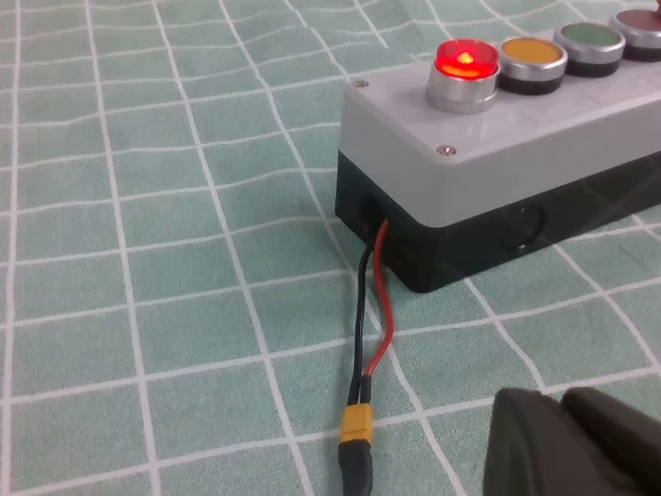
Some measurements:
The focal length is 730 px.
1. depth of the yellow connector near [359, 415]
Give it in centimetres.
25.3 centimetres
